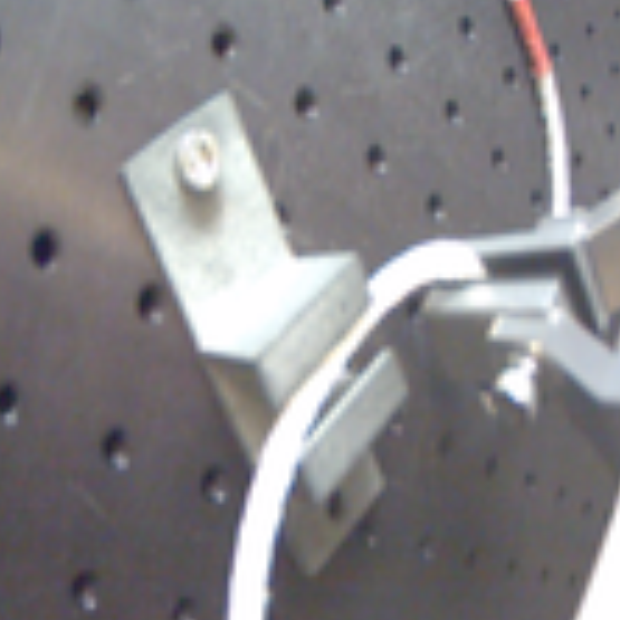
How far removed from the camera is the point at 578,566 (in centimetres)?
22.7

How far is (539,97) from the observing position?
8.07 inches

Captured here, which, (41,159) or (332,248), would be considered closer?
(41,159)

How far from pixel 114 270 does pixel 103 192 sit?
0.013 metres

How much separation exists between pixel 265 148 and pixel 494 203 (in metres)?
0.087

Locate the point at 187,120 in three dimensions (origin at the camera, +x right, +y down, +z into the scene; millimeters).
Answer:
(-27, -31, 125)

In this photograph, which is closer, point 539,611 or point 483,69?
point 483,69

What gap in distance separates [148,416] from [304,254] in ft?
0.162

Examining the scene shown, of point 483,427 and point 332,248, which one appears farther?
point 483,427

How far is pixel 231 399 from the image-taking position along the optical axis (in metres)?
0.132

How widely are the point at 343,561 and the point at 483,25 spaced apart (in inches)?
5.46

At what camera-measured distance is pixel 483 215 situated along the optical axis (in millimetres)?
186

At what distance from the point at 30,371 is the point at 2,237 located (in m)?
0.021

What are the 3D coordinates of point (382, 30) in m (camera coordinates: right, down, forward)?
(0.021, -0.060, 0.161)

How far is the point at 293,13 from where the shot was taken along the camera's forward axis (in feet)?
0.473

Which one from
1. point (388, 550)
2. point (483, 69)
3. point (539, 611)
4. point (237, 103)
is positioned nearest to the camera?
point (237, 103)

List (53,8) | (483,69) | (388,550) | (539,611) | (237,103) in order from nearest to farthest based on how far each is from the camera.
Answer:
(53,8)
(237,103)
(388,550)
(483,69)
(539,611)

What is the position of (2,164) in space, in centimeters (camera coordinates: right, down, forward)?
(-6.2, -2.2, 10.6)

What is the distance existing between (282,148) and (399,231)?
4.1 cm

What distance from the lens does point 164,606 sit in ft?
0.414

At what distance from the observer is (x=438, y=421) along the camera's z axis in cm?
17.5

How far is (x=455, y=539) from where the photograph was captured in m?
0.180

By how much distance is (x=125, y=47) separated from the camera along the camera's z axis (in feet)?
0.392
